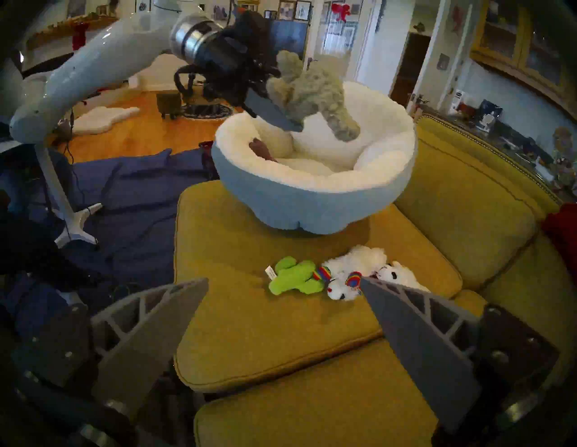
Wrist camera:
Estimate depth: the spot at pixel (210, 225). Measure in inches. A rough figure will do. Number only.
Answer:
21
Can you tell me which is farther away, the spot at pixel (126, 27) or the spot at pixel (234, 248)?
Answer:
spot at pixel (234, 248)
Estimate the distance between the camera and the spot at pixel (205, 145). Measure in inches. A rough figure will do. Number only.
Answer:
67
